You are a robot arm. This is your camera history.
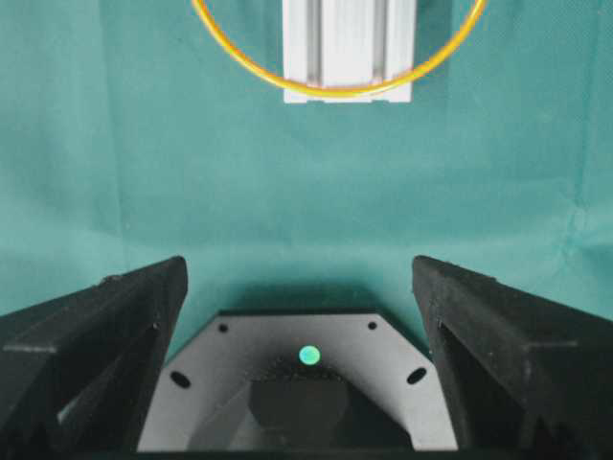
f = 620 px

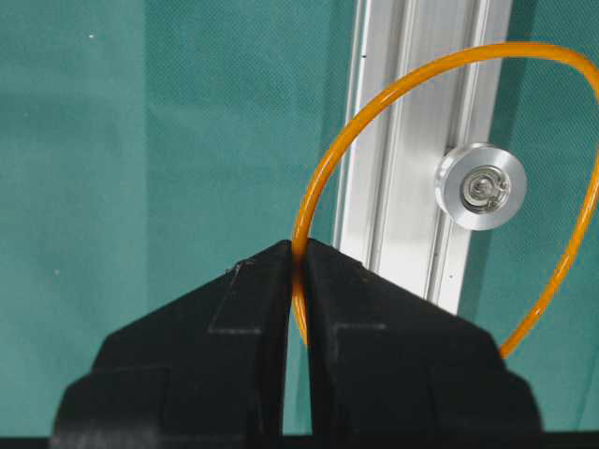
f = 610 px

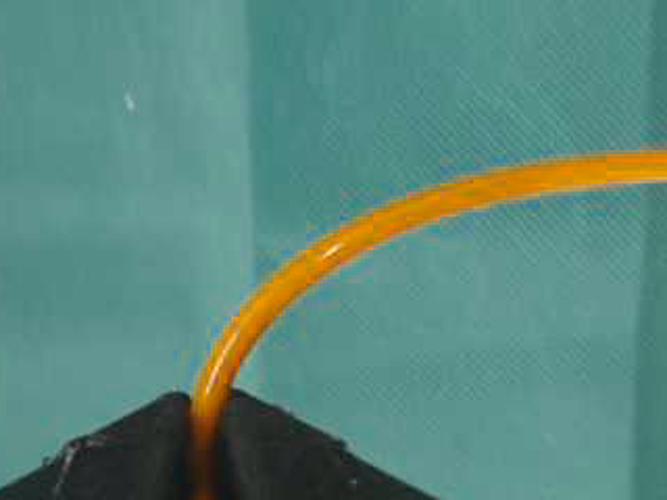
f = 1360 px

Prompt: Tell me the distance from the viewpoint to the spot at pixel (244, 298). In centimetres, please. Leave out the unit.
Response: 28.3

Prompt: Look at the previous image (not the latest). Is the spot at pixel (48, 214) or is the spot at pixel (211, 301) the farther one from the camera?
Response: spot at pixel (48, 214)

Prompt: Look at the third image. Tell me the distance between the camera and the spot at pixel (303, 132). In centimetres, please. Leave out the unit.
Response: 27.6

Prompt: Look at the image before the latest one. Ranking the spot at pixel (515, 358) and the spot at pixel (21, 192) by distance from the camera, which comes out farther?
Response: spot at pixel (515, 358)

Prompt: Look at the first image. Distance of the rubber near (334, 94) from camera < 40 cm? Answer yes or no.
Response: yes

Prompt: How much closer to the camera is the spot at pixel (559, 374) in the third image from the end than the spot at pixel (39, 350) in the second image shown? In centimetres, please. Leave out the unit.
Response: 23.1

